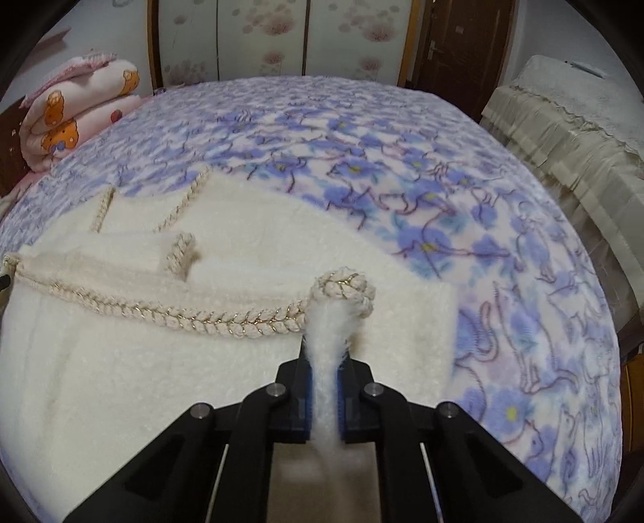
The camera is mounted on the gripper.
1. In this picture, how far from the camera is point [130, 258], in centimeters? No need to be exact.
18
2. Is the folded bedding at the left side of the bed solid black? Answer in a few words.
No, it's pale pink with orange cartoon prints
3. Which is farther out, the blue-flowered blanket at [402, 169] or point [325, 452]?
blue-flowered blanket at [402, 169]
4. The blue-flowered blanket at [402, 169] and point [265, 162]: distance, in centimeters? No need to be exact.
18
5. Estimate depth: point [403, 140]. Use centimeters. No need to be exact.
37
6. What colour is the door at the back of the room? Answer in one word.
Brown
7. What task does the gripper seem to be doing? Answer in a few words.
Folding or handling a cream garment
